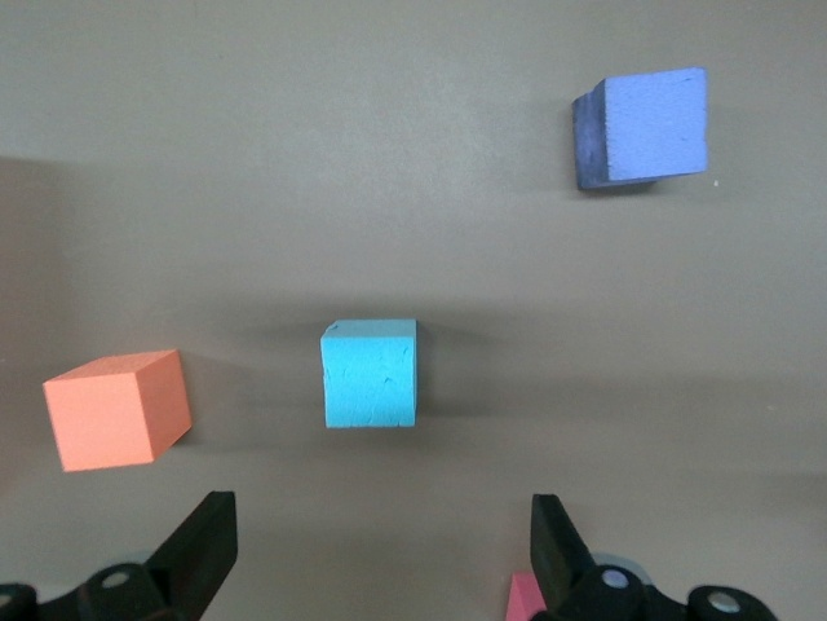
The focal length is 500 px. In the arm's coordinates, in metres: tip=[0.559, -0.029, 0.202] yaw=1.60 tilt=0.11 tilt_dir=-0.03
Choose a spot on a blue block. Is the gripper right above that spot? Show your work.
Blue block: at (641, 123)
Spot straight below the gripper: (402, 366)
Offset right in the picture ≈ 0.145 m
Offset up in the picture ≈ 0.142 m
Picture right, in the arm's axes = (cos(yaw), sin(yaw)) = (cos(1.60), sin(1.60)) = (-0.029, 1.000)
Picture up, in the arm's axes = (-sin(yaw), cos(yaw)) = (-1.000, -0.029)
Move = offset right × picture right + offset up × picture up = 0.145 × (-0.029, 1.000) + 0.142 × (-1.000, -0.029) = (-0.146, 0.141) m
Target = tip + move = (0.559, -0.029) + (-0.146, 0.141) = (0.413, 0.112) m
Length of the move = √((-0.146)² + 0.141²) = 0.203 m
Lined up (within 0.02 m)? 0.203 ≥ 0.02, so no
